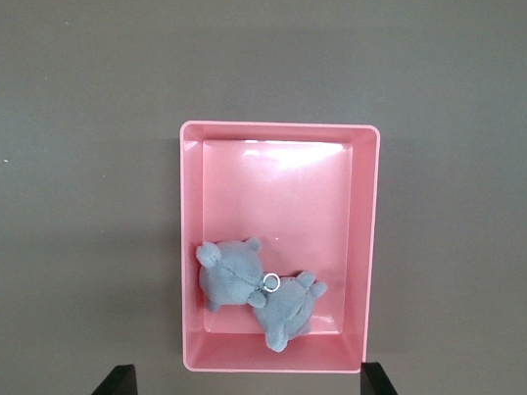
**Question:** In an image editor, if I drag the gripper horizontally until it overlaps the teal plush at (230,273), which direction, right or left, do I drag?
A. left
B. right
**Answer:** A

**Question:** If the teal plush were moved to the opposite side of the gripper, would it then be to the left of the gripper from the camera's view?
A. yes
B. no
**Answer:** B

